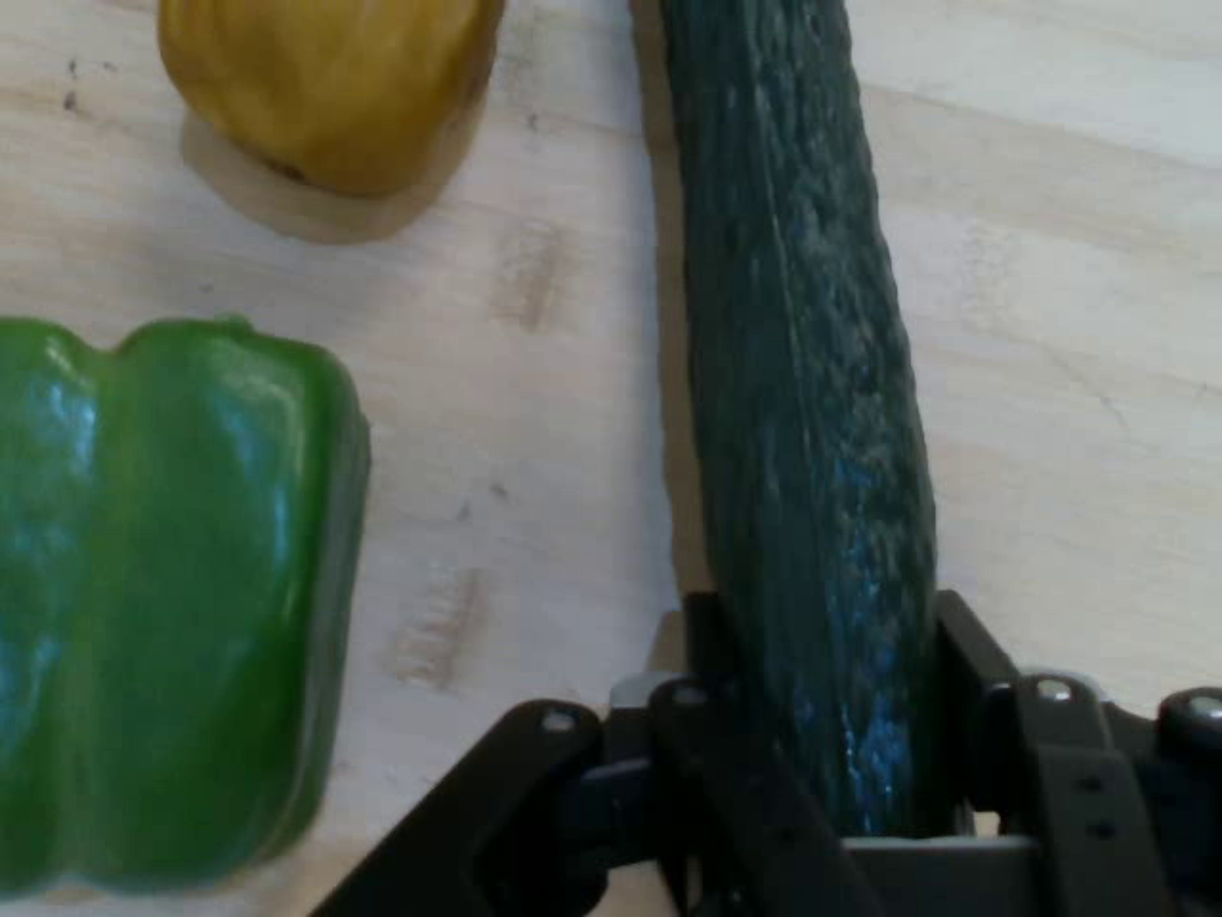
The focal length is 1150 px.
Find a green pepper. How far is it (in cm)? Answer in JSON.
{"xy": [184, 469], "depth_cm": 15.8}
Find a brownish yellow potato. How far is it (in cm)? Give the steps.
Position in the image: (350, 94)
Opposite edges: (186, 98), (480, 98)
Size in the image = 480 - 186 = 294 px
True size ≈ 5.2 cm
Distance = focal length * true size / size in the image = 1150 * 5.2 / 294 = 20.3 cm
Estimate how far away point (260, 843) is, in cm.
16.4
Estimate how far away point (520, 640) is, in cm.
21.0
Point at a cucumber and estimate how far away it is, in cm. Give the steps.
Position in the image: (804, 390)
Opposite edges: (695, 429), (915, 404)
Size in the image = sqrt((915 - 695)^2 + (429 - 404)^2) = 221 px
True size ≈ 3.3 cm
Distance = focal length * true size / size in the image = 1150 * 3.3 / 221 = 17.2 cm
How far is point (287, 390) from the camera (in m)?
0.164
